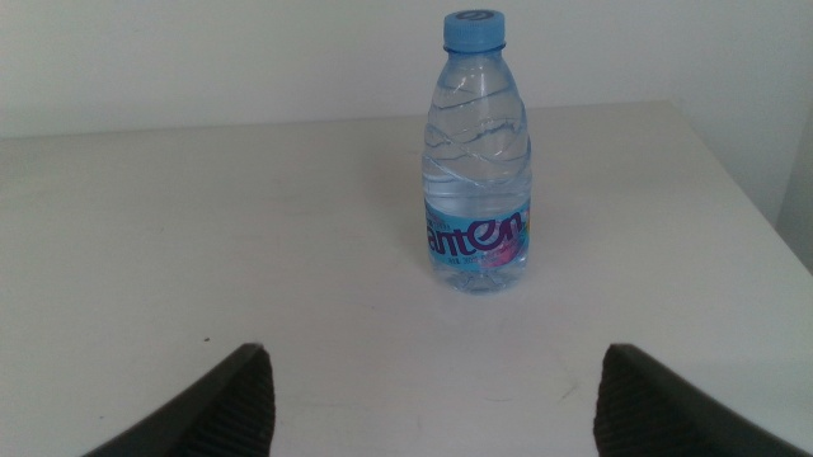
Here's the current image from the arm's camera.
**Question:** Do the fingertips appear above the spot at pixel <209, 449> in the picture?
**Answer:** Yes.

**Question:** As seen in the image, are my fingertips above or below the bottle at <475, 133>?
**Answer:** The fingertips appear below the bottle at <475, 133> in the image.

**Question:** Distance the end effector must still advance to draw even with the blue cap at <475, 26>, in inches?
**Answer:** 8 inches or so.

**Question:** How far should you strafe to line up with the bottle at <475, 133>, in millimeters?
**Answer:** 30 millimeters right, roughly.

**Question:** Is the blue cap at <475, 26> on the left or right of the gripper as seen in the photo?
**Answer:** Right, judging by the image.

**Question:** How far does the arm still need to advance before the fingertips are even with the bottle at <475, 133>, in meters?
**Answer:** 0.20 meters more.

